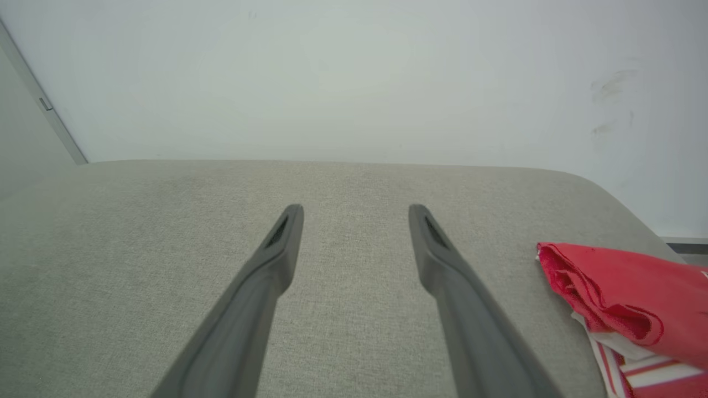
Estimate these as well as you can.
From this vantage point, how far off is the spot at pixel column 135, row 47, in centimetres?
Around 60.6 centimetres.
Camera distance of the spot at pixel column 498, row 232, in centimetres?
Around 32.8 centimetres.
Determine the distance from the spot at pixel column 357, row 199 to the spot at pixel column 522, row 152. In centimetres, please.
Around 45.9 centimetres.
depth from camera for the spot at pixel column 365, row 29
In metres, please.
Around 0.526 metres.
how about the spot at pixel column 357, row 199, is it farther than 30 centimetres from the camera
Yes.
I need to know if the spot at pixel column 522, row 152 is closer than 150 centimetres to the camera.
Yes.
